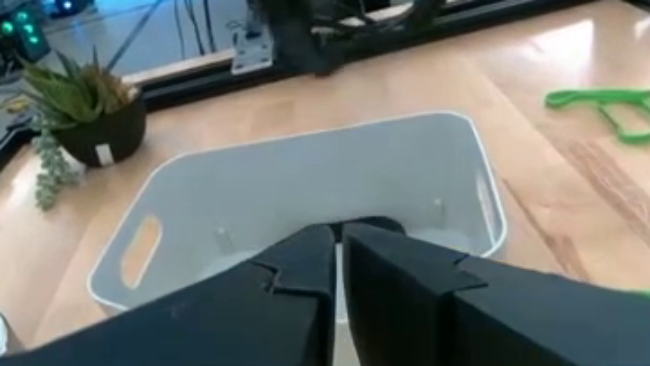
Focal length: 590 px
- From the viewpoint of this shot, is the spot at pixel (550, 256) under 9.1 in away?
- no
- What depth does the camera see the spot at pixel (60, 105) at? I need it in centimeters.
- 53.1 cm
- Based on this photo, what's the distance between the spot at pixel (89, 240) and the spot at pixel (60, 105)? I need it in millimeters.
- 147 mm
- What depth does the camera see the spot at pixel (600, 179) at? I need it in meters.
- 0.393 m
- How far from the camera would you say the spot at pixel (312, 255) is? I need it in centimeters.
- 8.4 cm
